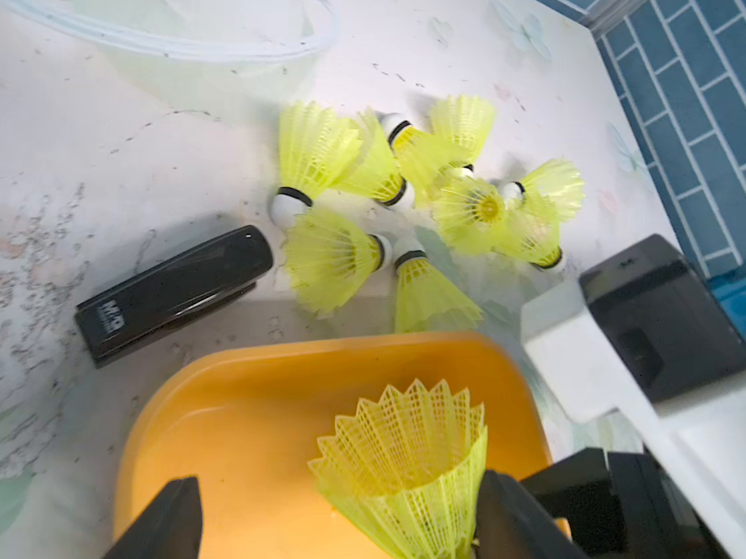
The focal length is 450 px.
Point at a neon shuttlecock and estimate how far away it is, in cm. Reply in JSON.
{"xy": [319, 146], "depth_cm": 30.7}
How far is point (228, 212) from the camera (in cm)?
30.4
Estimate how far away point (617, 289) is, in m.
0.117
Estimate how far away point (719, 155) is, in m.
0.631
